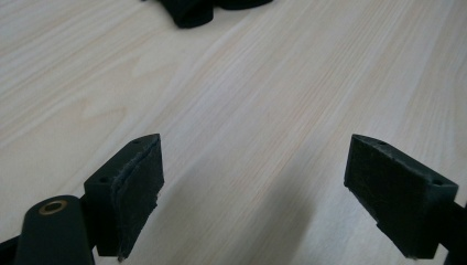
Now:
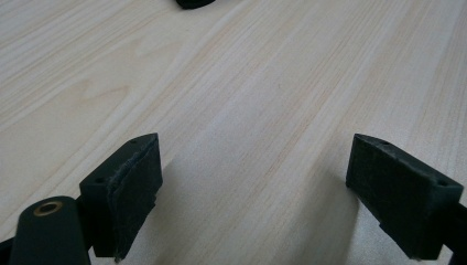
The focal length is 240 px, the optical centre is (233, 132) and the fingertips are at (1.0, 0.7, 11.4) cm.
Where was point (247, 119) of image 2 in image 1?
[248, 135]
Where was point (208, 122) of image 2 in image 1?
[207, 142]
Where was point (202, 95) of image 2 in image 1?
[199, 117]
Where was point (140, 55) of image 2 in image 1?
[137, 76]
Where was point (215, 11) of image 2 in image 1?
[211, 32]
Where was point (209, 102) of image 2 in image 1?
[206, 124]
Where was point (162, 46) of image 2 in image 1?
[159, 67]
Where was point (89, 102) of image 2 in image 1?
[87, 122]
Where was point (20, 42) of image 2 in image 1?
[14, 54]
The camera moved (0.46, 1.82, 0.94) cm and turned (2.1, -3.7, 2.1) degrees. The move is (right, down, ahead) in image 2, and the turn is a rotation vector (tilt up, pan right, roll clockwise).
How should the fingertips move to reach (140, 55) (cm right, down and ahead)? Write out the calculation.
Match in image 1: (137, 76)
Lens distortion: small
With the camera's turn undone = (137, 76) rotated by (-2.1, 3.7, -2.1) degrees = (153, 90)
Shift in y = 90 - 55 = 35 px
Pixels from centre = 90 - 132 = -42 px
Depth = (focal length * move down - pixels from centre * move ahead) / shift = (240 * 1.82 - (-42) * 0.94) / 35 = (436.8 - (-39.48)) / 35 = 476.28 / 35 = 13.6 cm
Right of the camera = (x - centre x) * depth / focal length = (140 - 233) * 13.6 / 240 = -5.3 cm
Down from the camera = (y - centre y) * depth / focal length = (55 - 132) * 13.6 / 240 = -4.4 cm
From the fingertips = (right, down, depth) - fingertips = (-5.3, -4.4, 13.6) - (1.0, 0.7, 11.4) = (-6.3, -5.1, 2.2) cm
Between the fingers? no
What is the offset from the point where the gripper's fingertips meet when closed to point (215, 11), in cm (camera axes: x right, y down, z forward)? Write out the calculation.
Match in image 1: (211, 32)
Lens distortion: small
With the camera's turn undone = (211, 32) rotated by (-2.1, 3.7, -2.1) degrees = (223, 43)
Shift in y = 43 - 11 = 32 px
Pixels from centre = 43 - 132 = -89 px
Depth = (focal length * move down - pixels from centre * move ahead) / shift = (240 * 1.82 - (-89) * 0.94) / 32 = (436.8 - (-83.66)) / 32 = 520.46 / 32 = 16.3 cm
Right of the camera = (x - centre x) * depth / focal length = (215 - 233) * 16.3 / 240 = -1.2 cm
Down from the camera = (y - centre y) * depth / focal length = (11 - 132) * 16.3 / 240 = -8.2 cm
From the fingertips = (right, down, depth) - fingertips = (-1.2, -8.2, 16.3) - (1.0, 0.7, 11.4) = (-2.2, -8.9, 4.9) cm
Between the fingers? no
